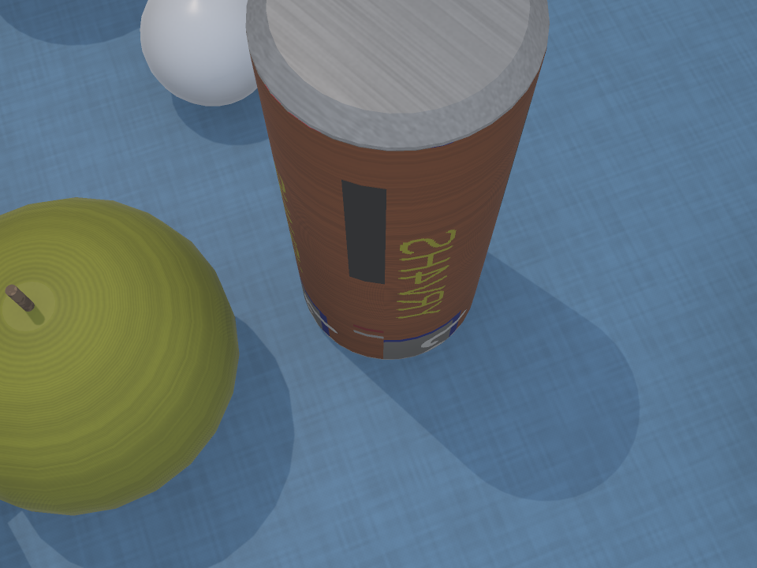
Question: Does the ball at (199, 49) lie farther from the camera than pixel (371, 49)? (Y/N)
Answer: Y

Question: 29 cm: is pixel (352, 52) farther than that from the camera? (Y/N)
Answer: N

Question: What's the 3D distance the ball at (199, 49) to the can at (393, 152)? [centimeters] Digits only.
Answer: 13.7

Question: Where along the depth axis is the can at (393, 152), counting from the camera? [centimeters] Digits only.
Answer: 14.9

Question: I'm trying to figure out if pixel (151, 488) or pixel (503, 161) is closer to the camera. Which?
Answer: pixel (503, 161)

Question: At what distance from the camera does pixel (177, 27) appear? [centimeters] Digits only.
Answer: 26.4

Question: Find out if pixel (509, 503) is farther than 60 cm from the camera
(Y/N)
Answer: N

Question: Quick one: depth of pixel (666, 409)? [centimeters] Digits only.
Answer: 26.4

